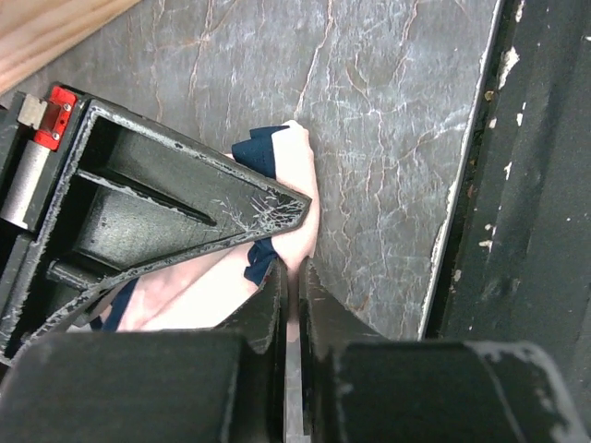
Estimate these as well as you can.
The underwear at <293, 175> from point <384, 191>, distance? The 3D distance between the underwear at <293, 175> and point <384, 191> comes to 3.6 centimeters.
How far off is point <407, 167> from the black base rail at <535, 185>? The straight-line distance between the black base rail at <535, 185> and point <407, 167> is 4.2 centimeters.
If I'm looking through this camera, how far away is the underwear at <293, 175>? The underwear at <293, 175> is at a depth of 14.3 centimeters.
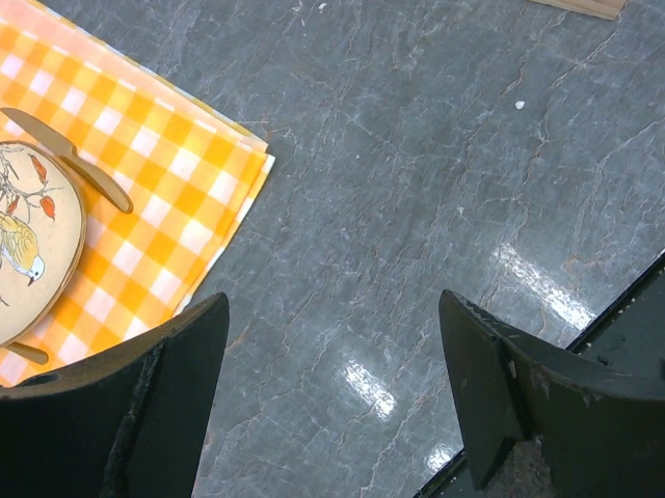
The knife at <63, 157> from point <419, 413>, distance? The 3D distance between the knife at <63, 157> and point <419, 413> comes to 41.4 centimeters.
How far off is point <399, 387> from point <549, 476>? The straight-line distance between point <549, 476> and point <399, 387> is 24.6 centimeters.
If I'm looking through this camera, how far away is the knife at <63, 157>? The knife at <63, 157> is at a depth of 40.6 centimeters.
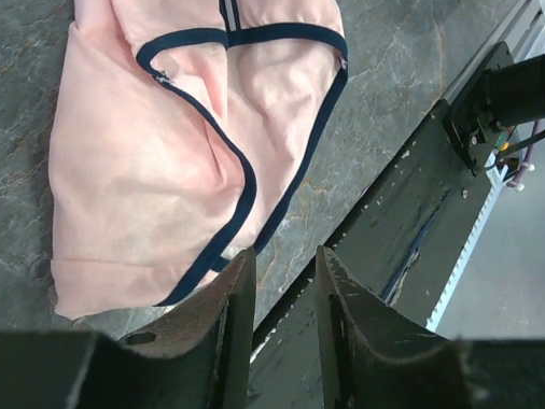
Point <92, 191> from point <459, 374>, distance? The 3D distance between point <92, 191> and point <459, 374> comes to 17.5 centimeters.
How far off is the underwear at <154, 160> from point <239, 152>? The straight-line distance between point <239, 152> and the underwear at <154, 160> is 4.3 centimeters.
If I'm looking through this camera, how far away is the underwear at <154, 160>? The underwear at <154, 160> is at a depth of 20.2 centimeters.
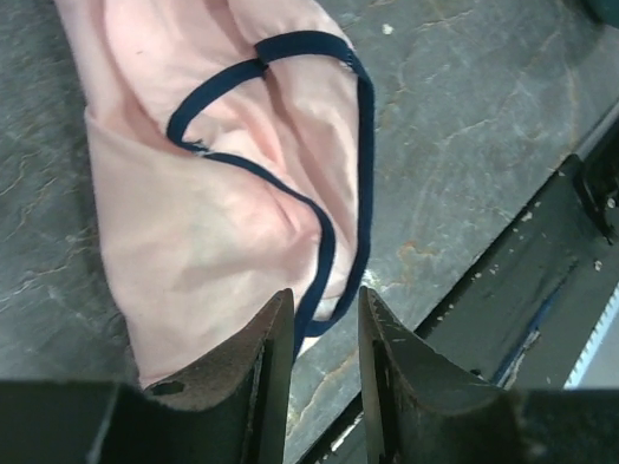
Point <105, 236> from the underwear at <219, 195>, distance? The 3D distance between point <105, 236> and the underwear at <219, 195> comes to 4.7 centimeters.
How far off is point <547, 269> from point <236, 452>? The straight-line distance between point <236, 452> and point <547, 269> is 32.3 centimeters.
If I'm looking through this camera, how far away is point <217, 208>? Point <217, 208> is at a depth of 19.6 centimeters.
